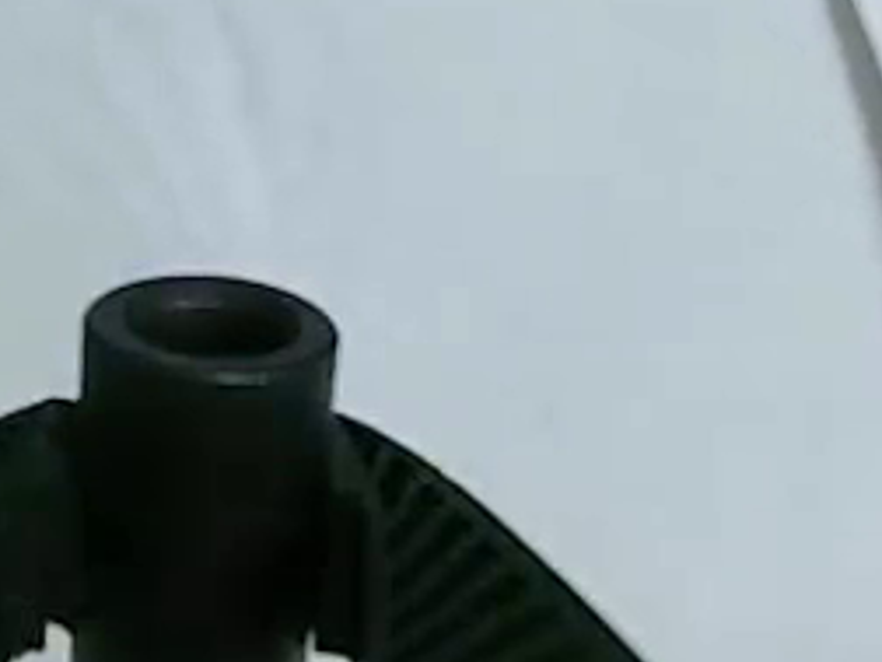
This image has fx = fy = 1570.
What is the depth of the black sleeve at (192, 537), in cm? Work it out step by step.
Physical size ≈ 2.1 cm
Edges: (86, 533), (330, 543)
Size in the image = sqrt((330 - 86)^2 + (543 - 533)^2) = 244 px
Distance = focal length * physical size / size in the image = 1570 * 2.1 / 244 = 13.5 cm
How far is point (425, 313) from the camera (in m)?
0.247
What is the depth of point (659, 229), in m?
0.251
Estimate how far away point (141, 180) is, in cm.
24.9
